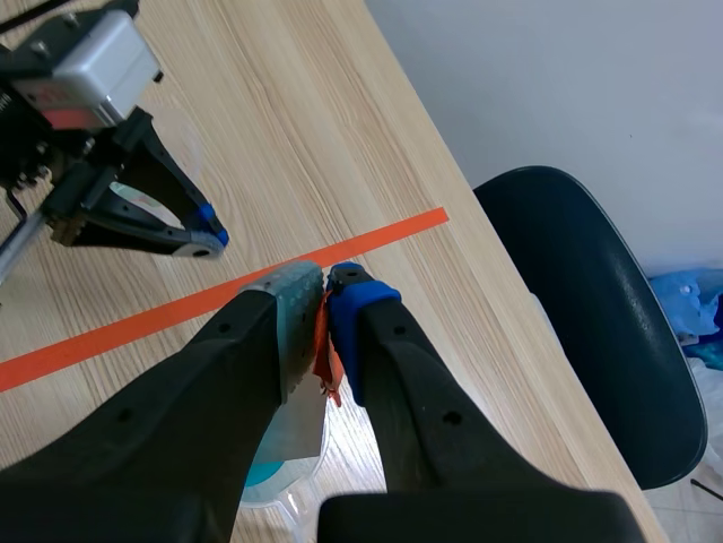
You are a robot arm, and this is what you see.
1. hey which is further back, point (424, 96) or point (593, 485)
point (424, 96)
2. Answer this for the image: point (685, 78) closer to the camera than point (374, 212)? True or false?
false
3. For this image, determine the depth of point (469, 156). I need it in cm.
125.1cm
4. Give me the direct distance from point (374, 212) to point (469, 156). I need it in cm.
83.9cm
